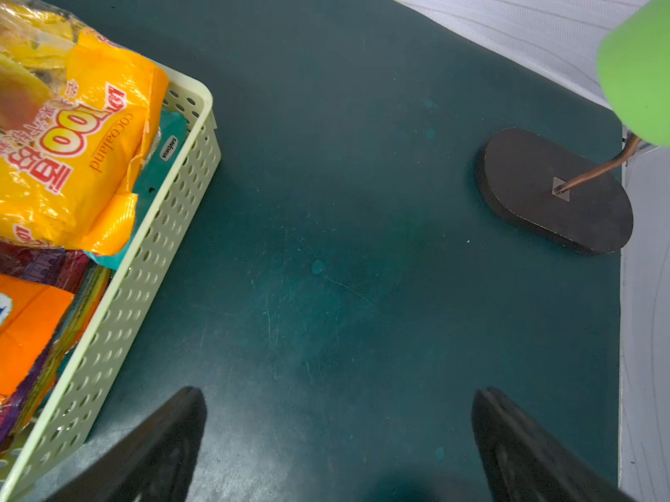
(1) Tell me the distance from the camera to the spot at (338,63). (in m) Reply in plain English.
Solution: The spot at (338,63) sits 0.369 m from the camera.
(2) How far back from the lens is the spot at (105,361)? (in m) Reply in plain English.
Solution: In this image, the depth of the spot at (105,361) is roughly 0.216 m.
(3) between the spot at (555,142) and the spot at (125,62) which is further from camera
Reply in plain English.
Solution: Of the spot at (555,142) and the spot at (125,62), the more distant from the viewpoint is the spot at (555,142).
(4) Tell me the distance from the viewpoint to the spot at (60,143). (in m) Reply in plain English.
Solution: In this image, the depth of the spot at (60,143) is roughly 0.170 m.
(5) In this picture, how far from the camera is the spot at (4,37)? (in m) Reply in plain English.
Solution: The spot at (4,37) appears at a camera distance of 0.177 m.
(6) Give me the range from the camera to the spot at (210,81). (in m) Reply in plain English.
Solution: From the viewpoint of this photo, the spot at (210,81) is 0.325 m away.
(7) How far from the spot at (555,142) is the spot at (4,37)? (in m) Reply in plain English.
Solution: From the spot at (4,37) to the spot at (555,142) it is 0.591 m.
